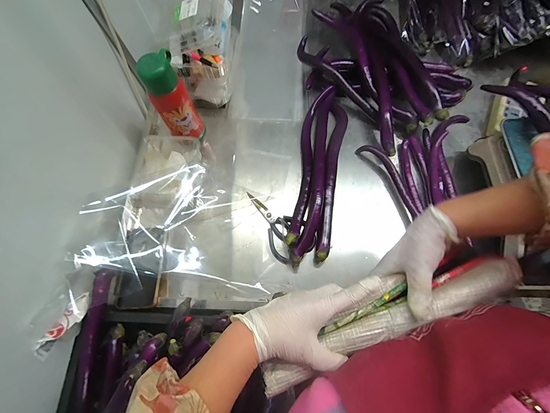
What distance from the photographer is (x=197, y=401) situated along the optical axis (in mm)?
221

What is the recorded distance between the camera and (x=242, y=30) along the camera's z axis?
76.4 centimetres

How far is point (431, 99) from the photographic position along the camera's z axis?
589mm

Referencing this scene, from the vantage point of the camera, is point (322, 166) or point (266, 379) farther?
point (322, 166)

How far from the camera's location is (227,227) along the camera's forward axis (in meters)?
0.561

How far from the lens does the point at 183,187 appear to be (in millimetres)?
535

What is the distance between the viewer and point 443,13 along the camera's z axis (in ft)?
2.294

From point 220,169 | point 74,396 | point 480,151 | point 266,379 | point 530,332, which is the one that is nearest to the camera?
point 530,332

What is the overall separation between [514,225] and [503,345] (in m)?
0.127

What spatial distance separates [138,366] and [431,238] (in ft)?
1.425

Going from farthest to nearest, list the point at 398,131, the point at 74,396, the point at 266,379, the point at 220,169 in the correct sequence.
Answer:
the point at 220,169
the point at 398,131
the point at 74,396
the point at 266,379

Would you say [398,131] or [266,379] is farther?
[398,131]

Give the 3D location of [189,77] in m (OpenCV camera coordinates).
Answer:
(-0.197, -0.298, 0.571)

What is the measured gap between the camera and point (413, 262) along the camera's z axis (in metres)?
0.285

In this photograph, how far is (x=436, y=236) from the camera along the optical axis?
0.285 m

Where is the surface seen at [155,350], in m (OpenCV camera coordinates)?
(-0.194, 0.234, 0.401)

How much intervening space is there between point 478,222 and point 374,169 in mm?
354

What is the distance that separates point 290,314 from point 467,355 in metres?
0.152

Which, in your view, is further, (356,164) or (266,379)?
(356,164)

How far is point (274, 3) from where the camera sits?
29.01 inches

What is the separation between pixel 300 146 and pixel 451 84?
0.440m

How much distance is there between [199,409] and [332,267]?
37.1cm

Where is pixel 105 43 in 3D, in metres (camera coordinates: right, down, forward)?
(-0.355, -0.341, 0.517)
